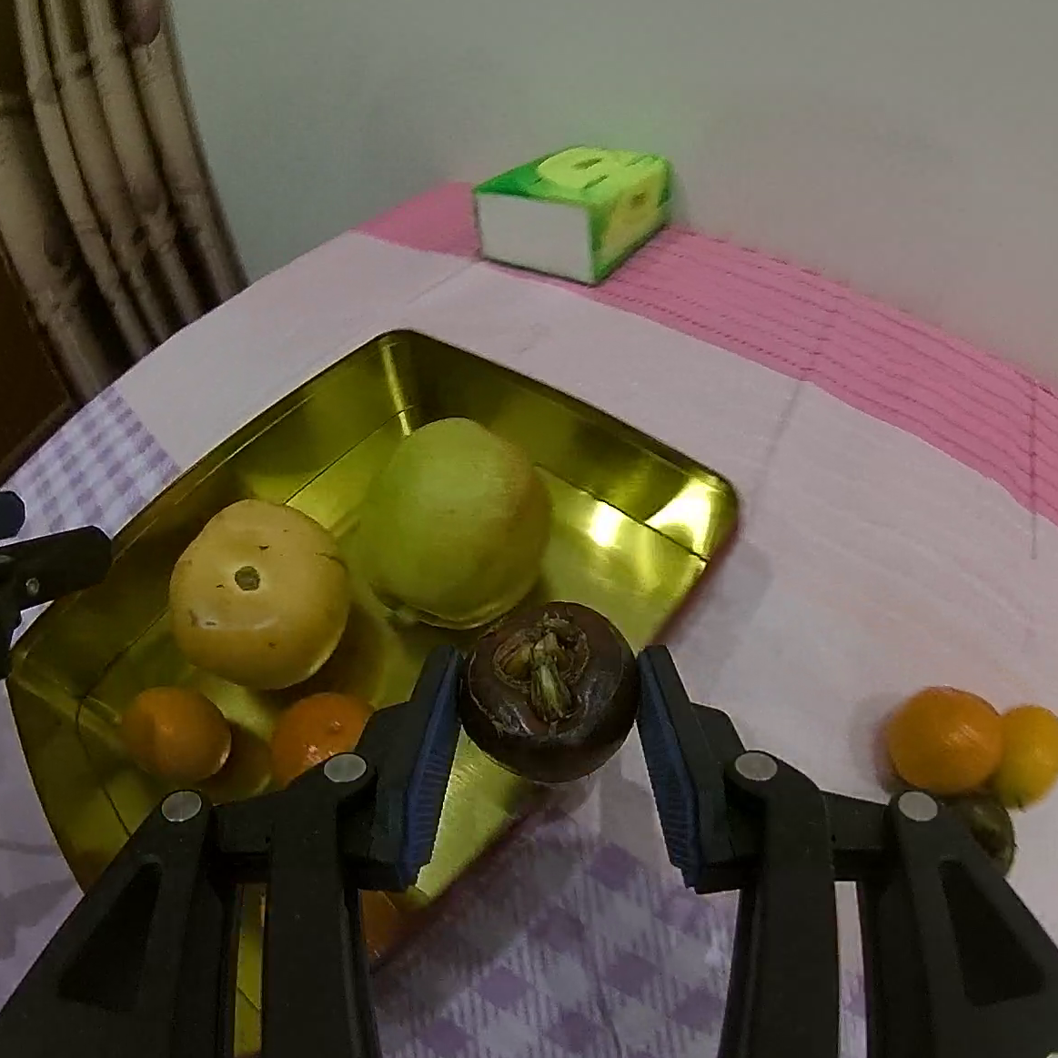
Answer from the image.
1. Adding atmospheric haze in post, where far objects fade toward gray, which of the yellow apple or the dark purple fruit @ (549, 702) would fade more toward gray?
the yellow apple
2. In a horizontally flipped copy of this photo, which side would the green pear be on compared with the yellow apple, left or right?
left
3. For someone opposite the camera, to bring the yellow apple closer to the dark purple fruit @ (549, 702), should I say move it to your left or right?
left
4. In a depth image where larger numbers mean farther from the camera, which would have the smaller value, the green pear or the dark purple fruit @ (549, 702)?
the dark purple fruit
